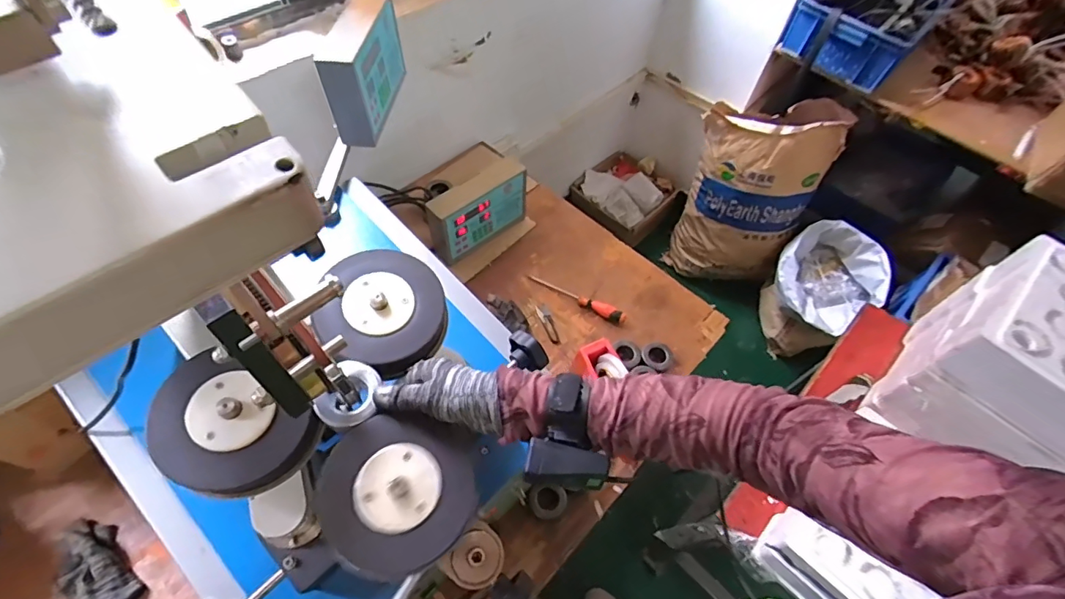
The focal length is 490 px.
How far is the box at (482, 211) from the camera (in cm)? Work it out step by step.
Edges: (431, 238), (526, 178)
Physical span across the line of sight ≈ 24.5 cm
Span in the image = √((526 - 431)² + (238 - 178)²) = 112 px
Depth = focal length × physical span / span in the image = 490 × 24.5 / 112 = 107.2 cm
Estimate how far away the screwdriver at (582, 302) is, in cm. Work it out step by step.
Edges: (529, 274), (624, 321)
Physical span across the line of sight ≈ 22.5 cm
Span in the image = √((624 - 529)² + (321 - 274)²) = 106 px
Depth = focal length × physical span / span in the image = 490 × 22.5 / 106 = 104.0 cm
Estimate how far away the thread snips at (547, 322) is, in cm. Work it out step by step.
Edges: (539, 305), (558, 344)
Physical span across the line of sight ≈ 9.0 cm
Span in the image = √((558 - 539)² + (344 - 305)²) = 43 px
Depth = focal length × physical span / span in the image = 490 × 9.0 / 43 = 102.6 cm
